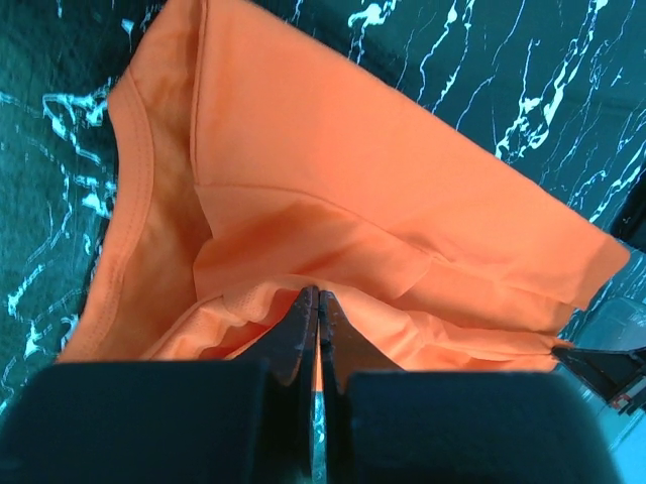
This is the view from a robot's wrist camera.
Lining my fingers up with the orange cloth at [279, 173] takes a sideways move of 2.5 cm to the left.
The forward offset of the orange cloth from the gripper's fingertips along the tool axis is 9.6 cm.
